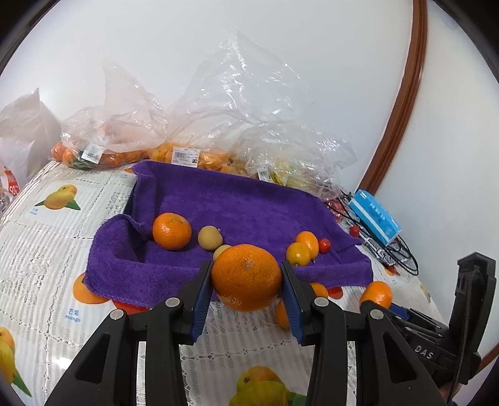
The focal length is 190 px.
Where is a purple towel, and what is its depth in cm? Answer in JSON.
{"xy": [236, 205], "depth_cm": 31.6}
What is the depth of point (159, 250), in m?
0.190
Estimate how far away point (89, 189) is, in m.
0.220
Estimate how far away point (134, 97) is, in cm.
20.4
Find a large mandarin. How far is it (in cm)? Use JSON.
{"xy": [246, 277], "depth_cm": 9.5}
